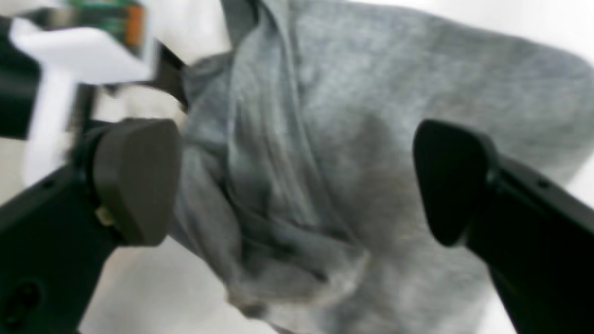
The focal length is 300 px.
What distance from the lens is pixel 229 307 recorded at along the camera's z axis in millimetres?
217

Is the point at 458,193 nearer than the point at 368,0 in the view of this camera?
Yes

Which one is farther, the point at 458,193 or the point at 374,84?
the point at 374,84

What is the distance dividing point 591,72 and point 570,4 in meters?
0.062

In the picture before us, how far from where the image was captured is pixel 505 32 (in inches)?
7.72

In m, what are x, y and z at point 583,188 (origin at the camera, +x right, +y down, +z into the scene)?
(0.166, 0.012, 0.174)

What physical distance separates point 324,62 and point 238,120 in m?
0.068

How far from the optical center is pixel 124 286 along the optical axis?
240mm

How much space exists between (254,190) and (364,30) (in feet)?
0.413

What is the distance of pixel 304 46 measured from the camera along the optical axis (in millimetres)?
198

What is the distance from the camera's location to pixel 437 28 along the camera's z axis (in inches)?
7.28

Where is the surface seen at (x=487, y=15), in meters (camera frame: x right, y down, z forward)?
(0.129, -0.103, 0.200)

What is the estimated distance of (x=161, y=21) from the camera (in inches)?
10.34

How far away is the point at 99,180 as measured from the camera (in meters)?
0.063

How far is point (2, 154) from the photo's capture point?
0.965ft

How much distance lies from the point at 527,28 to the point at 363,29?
10.7 centimetres

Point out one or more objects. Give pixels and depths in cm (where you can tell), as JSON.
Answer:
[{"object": "bunched grey t-shirt", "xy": [370, 123]}, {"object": "white bench", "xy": [545, 1], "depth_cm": 19.2}]
